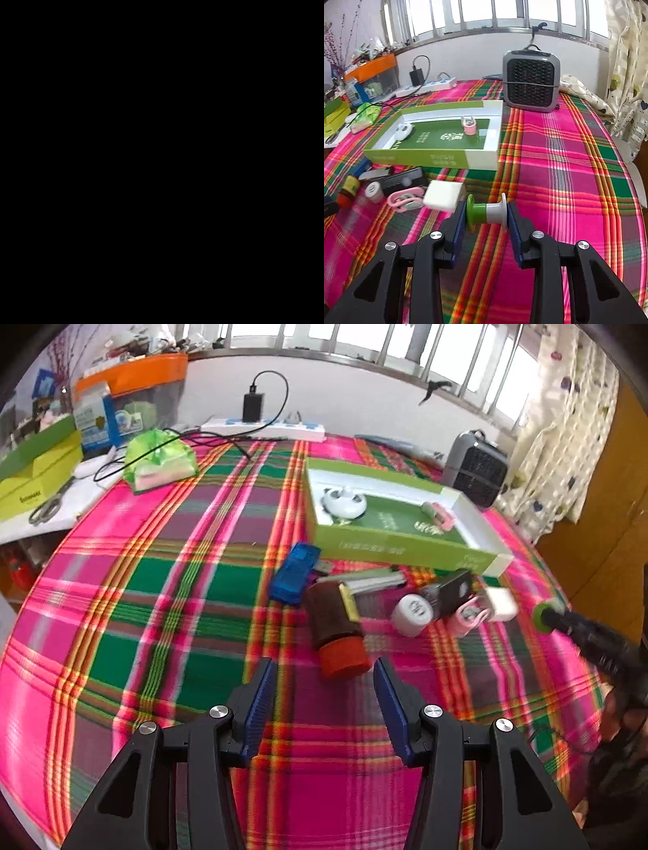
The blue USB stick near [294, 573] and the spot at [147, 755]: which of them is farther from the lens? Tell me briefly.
It's the blue USB stick near [294, 573].
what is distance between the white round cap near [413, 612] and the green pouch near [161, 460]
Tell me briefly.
Straight line: 314 mm.
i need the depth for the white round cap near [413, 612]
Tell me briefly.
168 mm from the camera.
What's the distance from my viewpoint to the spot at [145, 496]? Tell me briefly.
It's about 229 mm away.
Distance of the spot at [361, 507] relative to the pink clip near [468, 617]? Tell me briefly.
153 mm or so.
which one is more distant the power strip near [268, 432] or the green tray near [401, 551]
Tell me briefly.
I think the power strip.
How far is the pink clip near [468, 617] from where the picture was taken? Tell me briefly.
About 182 mm.
